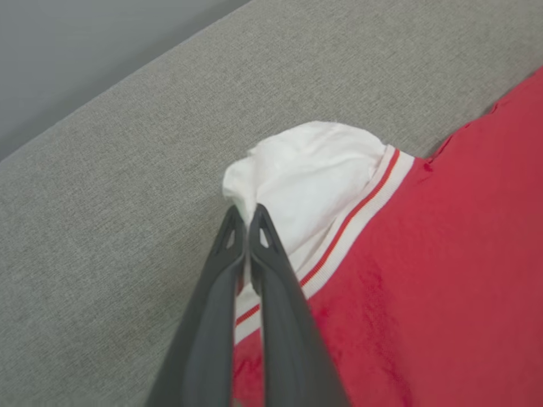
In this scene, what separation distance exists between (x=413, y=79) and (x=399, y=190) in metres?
0.095

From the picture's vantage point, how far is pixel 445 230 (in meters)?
0.185

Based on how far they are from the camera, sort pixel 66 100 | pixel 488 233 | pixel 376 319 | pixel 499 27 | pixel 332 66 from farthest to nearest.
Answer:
pixel 66 100 > pixel 499 27 > pixel 332 66 > pixel 488 233 > pixel 376 319

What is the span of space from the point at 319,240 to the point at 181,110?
13.4cm

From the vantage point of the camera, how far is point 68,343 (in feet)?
0.480

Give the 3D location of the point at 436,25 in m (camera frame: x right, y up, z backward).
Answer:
(0.137, 0.149, -0.236)

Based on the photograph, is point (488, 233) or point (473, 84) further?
point (473, 84)

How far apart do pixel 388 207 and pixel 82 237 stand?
0.195 m

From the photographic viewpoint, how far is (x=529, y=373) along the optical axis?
0.171m

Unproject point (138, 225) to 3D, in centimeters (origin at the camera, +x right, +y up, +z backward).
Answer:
(-8.5, -1.4, -16.7)

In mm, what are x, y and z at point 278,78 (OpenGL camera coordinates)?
(5, 95, -208)

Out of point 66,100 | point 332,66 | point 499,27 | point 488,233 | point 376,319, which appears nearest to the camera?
point 376,319

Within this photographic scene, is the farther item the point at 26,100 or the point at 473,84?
the point at 26,100

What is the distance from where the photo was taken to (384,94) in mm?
210

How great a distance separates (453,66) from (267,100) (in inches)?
5.86

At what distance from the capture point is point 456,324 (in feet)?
0.571

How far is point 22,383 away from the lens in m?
0.139

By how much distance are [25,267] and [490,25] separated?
1.315 feet

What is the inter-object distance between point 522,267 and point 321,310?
0.134 m

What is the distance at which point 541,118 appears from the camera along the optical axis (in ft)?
0.704

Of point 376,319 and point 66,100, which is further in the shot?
point 66,100

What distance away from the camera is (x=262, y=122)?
19.5 centimetres

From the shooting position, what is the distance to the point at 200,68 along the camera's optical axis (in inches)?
8.35
